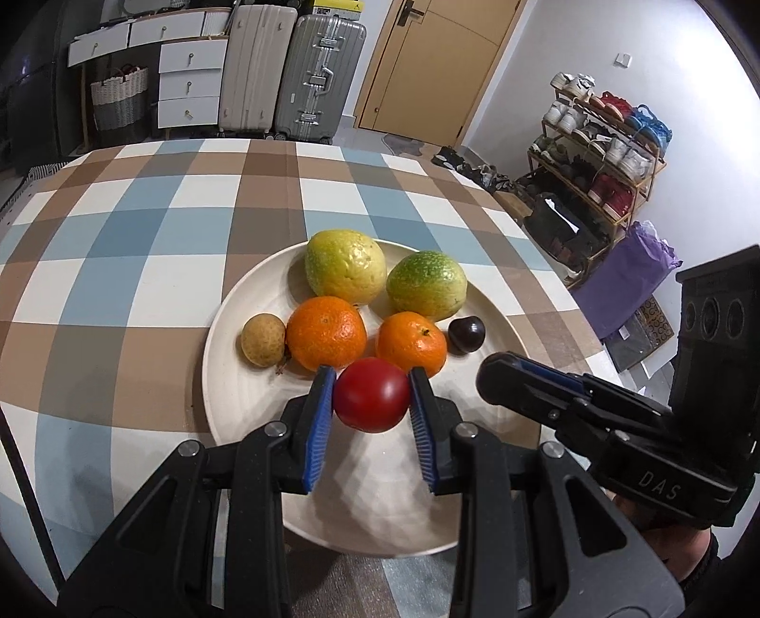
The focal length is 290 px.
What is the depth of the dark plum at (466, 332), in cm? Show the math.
Physical span ≈ 2.4 cm
Endpoints: (465, 317), (468, 353)
Span in the image = √((468 − 465)² + (353 − 317)²) = 36 px
Depth = focal length × physical span / span in the image = 290 × 2.4 / 36 = 19.3 cm
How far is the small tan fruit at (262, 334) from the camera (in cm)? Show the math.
Physical span ≈ 2.7 cm
Endpoints: (262, 313), (262, 367)
Span in the image = 367 − 313 = 54 px
Depth = focal length × physical span / span in the image = 290 × 2.7 / 54 = 14.5 cm
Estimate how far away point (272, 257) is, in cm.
17.0
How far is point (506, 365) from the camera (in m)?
0.12
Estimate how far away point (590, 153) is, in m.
0.99
